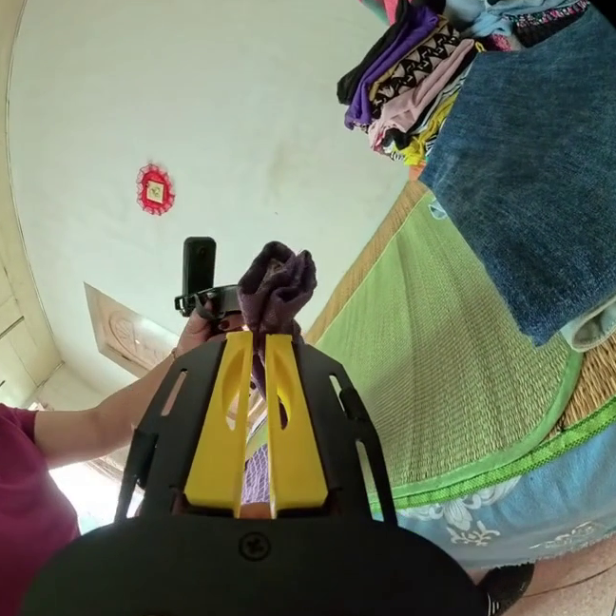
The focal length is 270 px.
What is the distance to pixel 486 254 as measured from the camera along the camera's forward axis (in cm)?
29.7

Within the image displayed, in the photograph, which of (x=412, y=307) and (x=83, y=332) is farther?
(x=83, y=332)

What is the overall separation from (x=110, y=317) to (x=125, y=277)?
1.303 metres

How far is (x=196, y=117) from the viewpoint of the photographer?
1560 millimetres

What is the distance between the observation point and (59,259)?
9.141ft

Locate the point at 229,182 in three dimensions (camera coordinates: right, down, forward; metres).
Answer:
(-0.548, -0.945, 1.824)

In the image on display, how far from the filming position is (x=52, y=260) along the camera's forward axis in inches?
111.82

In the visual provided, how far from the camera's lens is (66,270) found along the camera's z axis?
288.4 centimetres

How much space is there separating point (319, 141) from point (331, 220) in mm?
540

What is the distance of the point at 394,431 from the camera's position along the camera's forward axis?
0.529 meters

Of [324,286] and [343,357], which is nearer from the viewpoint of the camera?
[343,357]

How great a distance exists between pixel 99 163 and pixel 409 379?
9.787ft

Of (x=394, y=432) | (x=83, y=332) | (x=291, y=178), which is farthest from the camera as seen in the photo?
(x=83, y=332)

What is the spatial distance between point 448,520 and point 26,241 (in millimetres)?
5690

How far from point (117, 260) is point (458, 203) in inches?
127.05

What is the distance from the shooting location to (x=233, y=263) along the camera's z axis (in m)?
2.228

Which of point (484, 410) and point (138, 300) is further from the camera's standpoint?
point (138, 300)

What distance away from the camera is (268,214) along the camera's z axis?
1914 millimetres

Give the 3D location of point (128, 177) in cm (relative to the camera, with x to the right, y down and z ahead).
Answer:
(-154.4, -124.9, 190.8)

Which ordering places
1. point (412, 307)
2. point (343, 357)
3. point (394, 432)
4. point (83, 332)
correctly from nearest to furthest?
point (394, 432)
point (412, 307)
point (343, 357)
point (83, 332)

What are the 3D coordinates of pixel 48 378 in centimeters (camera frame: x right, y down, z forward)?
(-631.2, 157.1, 428.5)

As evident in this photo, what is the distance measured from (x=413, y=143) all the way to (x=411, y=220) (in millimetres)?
424

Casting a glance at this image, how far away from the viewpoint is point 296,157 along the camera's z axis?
1.642m
